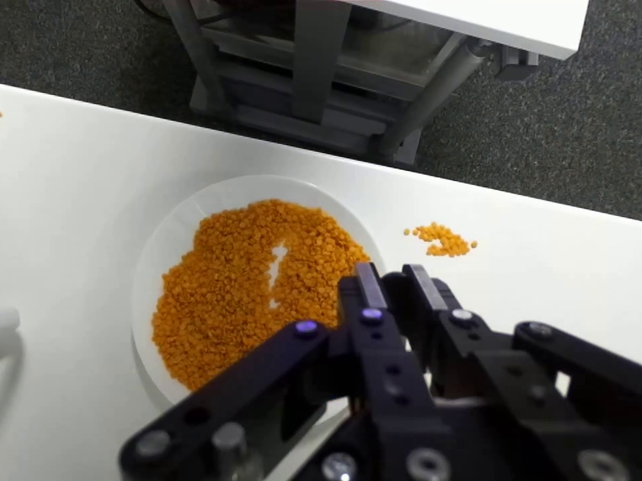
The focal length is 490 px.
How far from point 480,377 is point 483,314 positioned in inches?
10.97

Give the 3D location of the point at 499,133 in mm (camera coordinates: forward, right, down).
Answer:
(1323, 481, -289)

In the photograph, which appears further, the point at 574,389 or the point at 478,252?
the point at 478,252

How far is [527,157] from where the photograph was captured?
1324 millimetres

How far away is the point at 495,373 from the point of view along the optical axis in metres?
0.101

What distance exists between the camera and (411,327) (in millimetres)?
152

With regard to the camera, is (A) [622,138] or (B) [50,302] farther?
(A) [622,138]

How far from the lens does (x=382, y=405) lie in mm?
89

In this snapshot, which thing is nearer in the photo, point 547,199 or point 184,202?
point 184,202

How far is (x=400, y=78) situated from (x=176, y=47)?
24.15 inches

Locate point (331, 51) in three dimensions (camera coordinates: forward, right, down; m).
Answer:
(0.822, 0.017, -0.321)

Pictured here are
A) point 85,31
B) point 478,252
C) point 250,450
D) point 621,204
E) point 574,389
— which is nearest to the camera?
point 250,450

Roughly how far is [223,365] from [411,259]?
0.158 meters

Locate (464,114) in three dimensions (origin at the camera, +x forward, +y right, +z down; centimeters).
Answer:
(132.0, 38.7, -34.2)

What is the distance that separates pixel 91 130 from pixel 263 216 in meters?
0.146

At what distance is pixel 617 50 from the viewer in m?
1.375

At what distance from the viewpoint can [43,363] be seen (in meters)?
0.344

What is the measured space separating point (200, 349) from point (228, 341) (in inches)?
0.83

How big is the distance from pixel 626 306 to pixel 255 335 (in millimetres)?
283

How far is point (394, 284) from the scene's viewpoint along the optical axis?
0.551 ft

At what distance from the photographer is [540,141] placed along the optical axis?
1333mm

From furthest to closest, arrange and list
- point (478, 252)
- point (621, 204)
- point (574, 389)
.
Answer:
point (621, 204)
point (478, 252)
point (574, 389)

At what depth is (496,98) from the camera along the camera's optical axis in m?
1.334
